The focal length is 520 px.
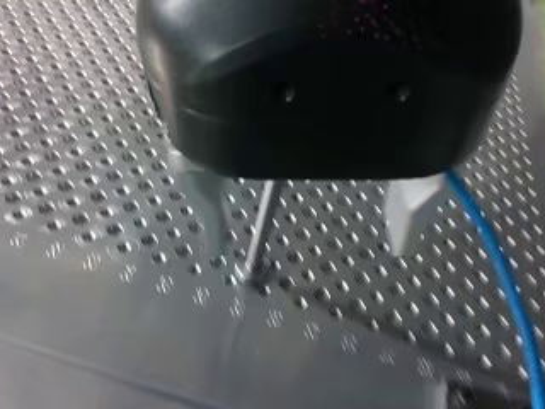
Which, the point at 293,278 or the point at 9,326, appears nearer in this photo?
the point at 9,326

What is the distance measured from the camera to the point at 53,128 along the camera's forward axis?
33.7cm

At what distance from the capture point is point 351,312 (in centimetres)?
27.5

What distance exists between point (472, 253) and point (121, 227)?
0.700 feet

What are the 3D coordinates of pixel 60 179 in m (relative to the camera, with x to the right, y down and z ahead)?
(-0.125, -0.014, 0.306)

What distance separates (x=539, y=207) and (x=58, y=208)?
320mm

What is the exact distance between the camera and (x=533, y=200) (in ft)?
1.23

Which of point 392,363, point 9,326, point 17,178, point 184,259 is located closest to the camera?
point 9,326

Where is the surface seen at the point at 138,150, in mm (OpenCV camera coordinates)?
(-87, -35, 337)

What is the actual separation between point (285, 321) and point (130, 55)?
0.866 feet

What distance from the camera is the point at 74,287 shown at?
10.08 inches

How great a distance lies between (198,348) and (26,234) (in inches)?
4.41

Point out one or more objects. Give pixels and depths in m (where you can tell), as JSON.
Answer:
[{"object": "thin upright post", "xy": [258, 225], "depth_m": 0.253}, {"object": "blue cable", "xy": [501, 273]}]

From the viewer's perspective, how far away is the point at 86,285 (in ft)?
0.85

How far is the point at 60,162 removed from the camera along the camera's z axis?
316 millimetres

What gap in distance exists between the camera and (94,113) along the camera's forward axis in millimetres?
355

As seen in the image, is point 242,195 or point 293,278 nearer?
point 293,278

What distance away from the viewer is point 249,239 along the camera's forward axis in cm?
29.9
